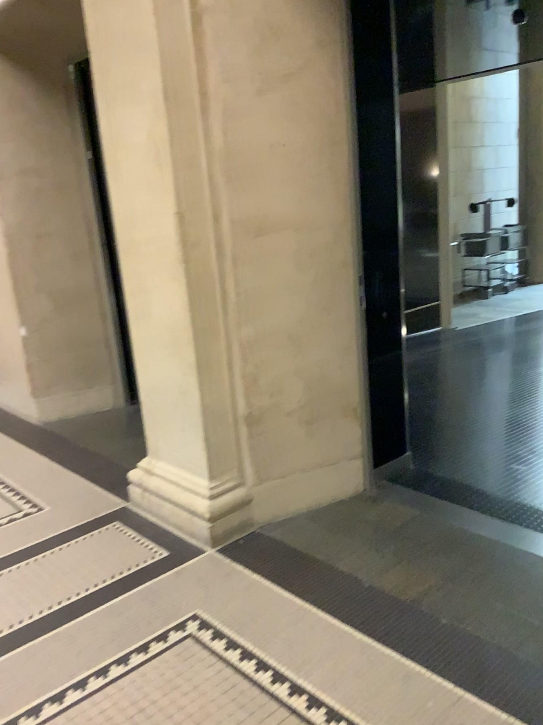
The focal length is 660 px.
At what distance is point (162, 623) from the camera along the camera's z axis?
2.43m

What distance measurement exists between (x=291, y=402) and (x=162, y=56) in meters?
1.58

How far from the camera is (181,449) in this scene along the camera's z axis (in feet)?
10.5

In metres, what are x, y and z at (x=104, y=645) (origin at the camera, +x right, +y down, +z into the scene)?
(-0.60, 1.01, 2.34)

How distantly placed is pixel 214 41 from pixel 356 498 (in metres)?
2.18

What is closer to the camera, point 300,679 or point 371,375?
point 300,679

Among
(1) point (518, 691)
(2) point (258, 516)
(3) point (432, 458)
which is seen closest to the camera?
(1) point (518, 691)

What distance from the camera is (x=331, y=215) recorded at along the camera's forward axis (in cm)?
299

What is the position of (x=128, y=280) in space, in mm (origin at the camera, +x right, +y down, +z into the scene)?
(-704, -406, 3233)

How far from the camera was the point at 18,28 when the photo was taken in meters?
4.10

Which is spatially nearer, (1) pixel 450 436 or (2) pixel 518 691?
(2) pixel 518 691

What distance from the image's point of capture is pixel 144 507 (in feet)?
11.1

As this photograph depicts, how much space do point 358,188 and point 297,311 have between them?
25.1 inches

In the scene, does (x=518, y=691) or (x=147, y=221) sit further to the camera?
(x=147, y=221)

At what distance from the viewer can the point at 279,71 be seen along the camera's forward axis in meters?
2.76

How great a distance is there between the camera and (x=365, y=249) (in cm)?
311

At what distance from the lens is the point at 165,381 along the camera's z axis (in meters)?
3.10

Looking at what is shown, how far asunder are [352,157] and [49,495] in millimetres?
2415

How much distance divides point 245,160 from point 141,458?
1.98 metres

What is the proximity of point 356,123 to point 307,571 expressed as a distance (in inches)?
77.7

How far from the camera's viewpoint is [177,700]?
2.05 metres

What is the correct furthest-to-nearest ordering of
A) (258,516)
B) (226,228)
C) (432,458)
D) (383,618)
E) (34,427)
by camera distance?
(34,427) → (432,458) → (258,516) → (226,228) → (383,618)

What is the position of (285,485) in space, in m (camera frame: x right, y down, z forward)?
(0.07, 0.60, 3.17)
